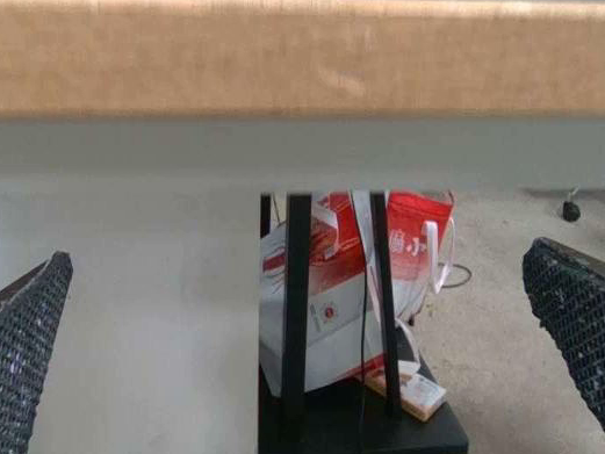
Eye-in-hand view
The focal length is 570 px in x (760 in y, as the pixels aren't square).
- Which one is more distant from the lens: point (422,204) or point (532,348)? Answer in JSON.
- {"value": "point (532,348)"}
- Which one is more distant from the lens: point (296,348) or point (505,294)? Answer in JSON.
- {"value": "point (505,294)"}
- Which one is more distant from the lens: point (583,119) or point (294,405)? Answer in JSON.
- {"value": "point (294,405)"}
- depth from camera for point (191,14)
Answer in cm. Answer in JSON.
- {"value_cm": 10.4}
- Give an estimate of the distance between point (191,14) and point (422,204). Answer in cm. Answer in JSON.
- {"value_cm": 123.6}
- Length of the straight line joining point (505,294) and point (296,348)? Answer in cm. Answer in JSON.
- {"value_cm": 101.4}
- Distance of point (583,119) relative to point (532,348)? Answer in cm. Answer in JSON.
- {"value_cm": 163.8}
